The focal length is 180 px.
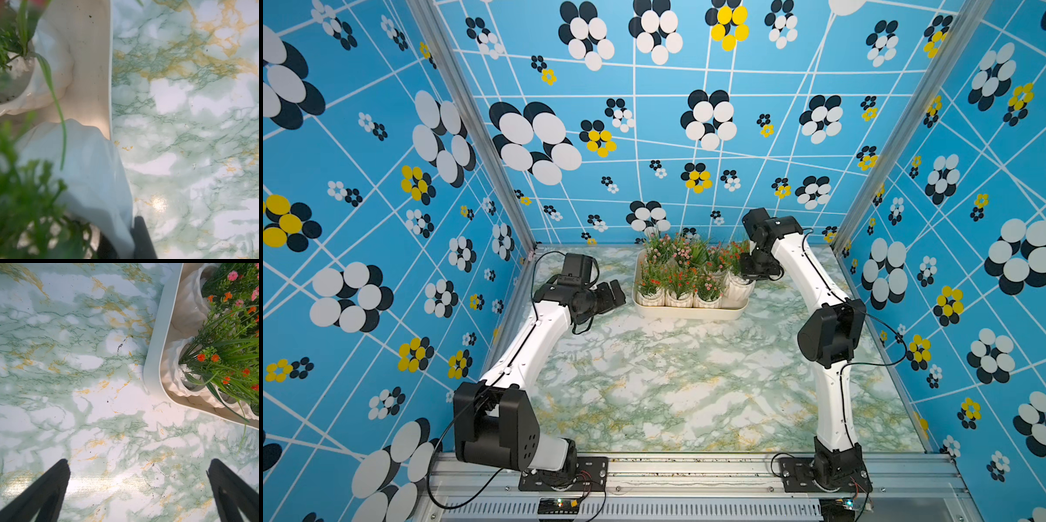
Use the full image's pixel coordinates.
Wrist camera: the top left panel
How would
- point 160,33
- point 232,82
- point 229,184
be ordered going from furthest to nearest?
point 229,184 → point 232,82 → point 160,33

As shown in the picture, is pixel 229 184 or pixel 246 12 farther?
pixel 229 184

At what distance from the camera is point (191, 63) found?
0.744 ft

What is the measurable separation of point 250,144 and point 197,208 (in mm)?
108

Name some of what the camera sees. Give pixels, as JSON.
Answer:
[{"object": "cream-white storage box", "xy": [86, 51]}]

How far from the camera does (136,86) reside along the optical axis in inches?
8.81

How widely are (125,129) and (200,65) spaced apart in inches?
4.67

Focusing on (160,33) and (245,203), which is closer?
(160,33)

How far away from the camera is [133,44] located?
0.214 m

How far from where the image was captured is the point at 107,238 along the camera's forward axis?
7.6 centimetres

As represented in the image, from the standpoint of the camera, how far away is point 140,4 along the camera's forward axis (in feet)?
0.677

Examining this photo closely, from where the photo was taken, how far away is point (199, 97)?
0.236 m

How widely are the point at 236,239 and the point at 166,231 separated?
10.9cm

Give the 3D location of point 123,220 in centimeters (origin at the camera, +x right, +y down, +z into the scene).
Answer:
(-0.3, 3.8, 8.3)

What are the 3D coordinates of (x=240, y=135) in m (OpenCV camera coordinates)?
(0.148, 0.007, 0.253)

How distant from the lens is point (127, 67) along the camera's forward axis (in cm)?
21.8

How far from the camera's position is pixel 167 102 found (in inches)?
9.14

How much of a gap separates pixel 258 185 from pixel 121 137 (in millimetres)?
205
